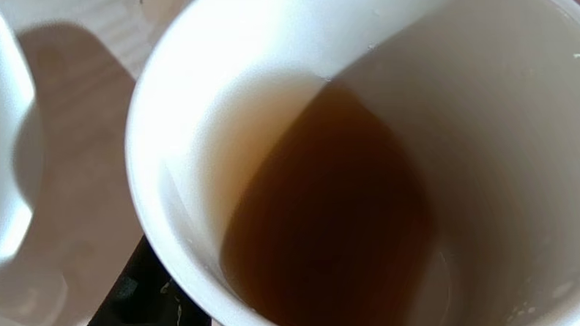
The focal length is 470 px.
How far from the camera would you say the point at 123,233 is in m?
0.24

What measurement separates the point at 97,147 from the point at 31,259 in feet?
0.19

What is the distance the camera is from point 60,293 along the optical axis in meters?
0.21

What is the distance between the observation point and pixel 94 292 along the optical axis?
22.8 centimetres

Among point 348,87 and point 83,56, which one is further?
point 83,56

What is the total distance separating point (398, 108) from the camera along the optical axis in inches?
4.37

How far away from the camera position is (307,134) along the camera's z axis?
11.7 centimetres

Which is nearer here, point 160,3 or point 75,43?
point 75,43

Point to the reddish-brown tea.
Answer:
[325,228]

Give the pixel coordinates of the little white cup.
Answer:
(391,154)

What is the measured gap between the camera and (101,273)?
0.23 metres

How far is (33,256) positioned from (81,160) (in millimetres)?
48

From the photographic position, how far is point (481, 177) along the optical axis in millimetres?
107

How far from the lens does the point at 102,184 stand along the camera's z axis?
235 millimetres

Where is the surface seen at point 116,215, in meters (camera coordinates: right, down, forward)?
(-0.086, 0.027, 0.241)

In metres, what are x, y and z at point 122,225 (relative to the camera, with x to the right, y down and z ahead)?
(-0.084, 0.032, 0.243)

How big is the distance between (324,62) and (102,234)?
0.17m

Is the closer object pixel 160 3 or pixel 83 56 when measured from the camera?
pixel 83 56
